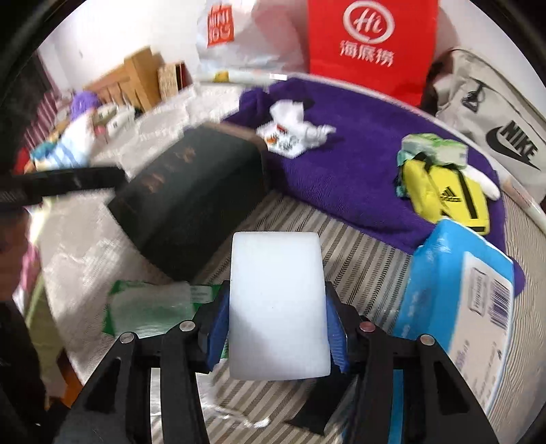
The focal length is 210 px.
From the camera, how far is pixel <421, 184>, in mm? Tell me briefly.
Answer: Depth: 134 millimetres.
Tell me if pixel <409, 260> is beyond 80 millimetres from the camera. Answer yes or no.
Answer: Yes.
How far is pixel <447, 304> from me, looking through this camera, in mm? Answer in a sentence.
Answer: The camera is 78 millimetres from pixel <447, 304>.
